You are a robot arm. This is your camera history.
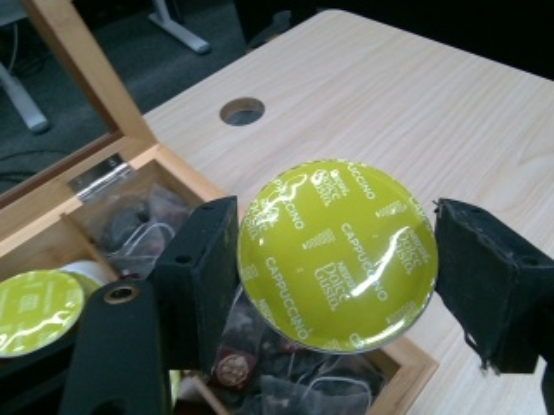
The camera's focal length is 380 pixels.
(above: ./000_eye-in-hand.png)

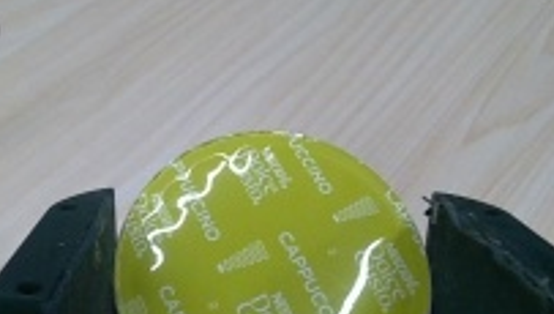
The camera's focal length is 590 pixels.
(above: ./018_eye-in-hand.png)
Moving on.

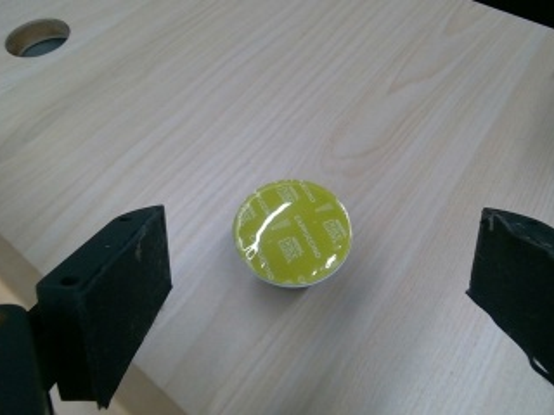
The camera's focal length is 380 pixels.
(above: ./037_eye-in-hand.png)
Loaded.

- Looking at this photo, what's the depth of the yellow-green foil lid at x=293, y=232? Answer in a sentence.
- I'd say 6.6 inches.
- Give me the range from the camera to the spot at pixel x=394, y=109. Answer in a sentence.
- I'd say 10.1 inches.
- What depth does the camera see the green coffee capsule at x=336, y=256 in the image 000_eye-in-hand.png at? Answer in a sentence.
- The camera is 3.3 inches from the green coffee capsule at x=336, y=256 in the image 000_eye-in-hand.png.
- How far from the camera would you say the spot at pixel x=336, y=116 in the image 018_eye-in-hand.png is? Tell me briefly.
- Close to 11.8 inches.
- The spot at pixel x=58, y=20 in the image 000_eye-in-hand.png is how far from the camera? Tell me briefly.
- 9.0 inches from the camera.
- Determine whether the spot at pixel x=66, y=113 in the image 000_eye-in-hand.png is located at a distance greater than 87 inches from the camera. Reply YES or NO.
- NO
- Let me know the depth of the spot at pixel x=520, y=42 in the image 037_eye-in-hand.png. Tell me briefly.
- 11.5 inches, roughly.
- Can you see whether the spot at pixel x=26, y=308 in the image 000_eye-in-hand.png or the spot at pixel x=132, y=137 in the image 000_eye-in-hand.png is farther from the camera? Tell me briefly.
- The spot at pixel x=132, y=137 in the image 000_eye-in-hand.png, by depth.
